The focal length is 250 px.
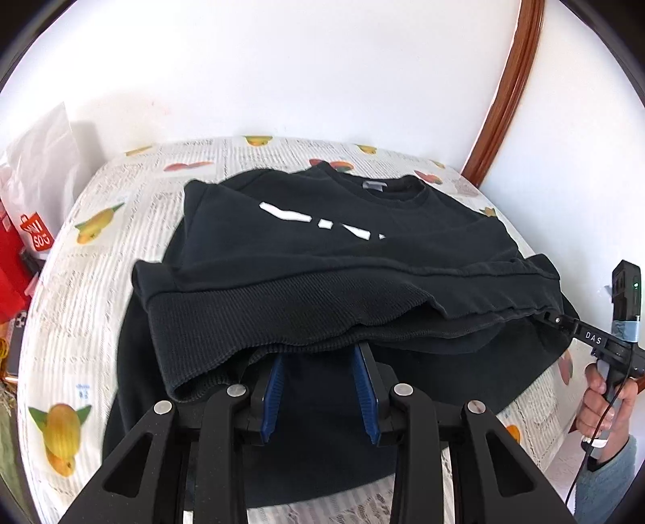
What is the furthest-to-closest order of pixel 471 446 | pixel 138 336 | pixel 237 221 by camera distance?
pixel 237 221, pixel 138 336, pixel 471 446

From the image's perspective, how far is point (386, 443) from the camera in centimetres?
6.1

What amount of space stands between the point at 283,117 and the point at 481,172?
62.2 cm

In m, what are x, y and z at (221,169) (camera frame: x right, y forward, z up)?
(-0.150, 0.338, 0.167)

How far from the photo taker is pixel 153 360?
12.6 centimetres

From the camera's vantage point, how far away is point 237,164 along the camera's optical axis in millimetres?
353

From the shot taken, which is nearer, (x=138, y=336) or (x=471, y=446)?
(x=471, y=446)

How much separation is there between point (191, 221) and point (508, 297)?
309 mm

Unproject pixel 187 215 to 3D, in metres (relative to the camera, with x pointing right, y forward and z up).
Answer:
(-0.132, 0.220, 0.061)

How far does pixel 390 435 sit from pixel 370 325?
0.064 metres

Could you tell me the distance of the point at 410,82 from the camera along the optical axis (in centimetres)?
39.6

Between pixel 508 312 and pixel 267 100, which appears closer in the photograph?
pixel 508 312

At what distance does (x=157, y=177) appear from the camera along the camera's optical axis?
292 mm

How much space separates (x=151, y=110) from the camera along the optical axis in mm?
295

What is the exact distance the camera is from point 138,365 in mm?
119

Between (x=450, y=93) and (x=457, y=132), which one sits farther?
(x=457, y=132)

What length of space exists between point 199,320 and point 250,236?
0.390 ft

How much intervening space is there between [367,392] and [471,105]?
0.755m

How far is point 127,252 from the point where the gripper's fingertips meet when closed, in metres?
0.225

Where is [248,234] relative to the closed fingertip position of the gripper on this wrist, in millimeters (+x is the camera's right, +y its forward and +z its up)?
(-61, 79, 71)

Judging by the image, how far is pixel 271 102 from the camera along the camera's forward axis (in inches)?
15.01

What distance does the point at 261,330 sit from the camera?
0.103 meters

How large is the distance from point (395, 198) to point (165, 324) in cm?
34.7

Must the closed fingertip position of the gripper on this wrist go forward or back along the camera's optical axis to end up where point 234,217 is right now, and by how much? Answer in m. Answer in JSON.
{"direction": "forward", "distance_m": 0.091}

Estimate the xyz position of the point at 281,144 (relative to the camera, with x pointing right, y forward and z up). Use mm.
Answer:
(-71, 432, 258)

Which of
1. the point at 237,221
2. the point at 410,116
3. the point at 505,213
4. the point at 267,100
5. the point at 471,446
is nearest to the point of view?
the point at 471,446

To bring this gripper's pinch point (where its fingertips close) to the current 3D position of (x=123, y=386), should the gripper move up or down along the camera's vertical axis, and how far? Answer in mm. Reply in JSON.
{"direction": "down", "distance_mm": 35}
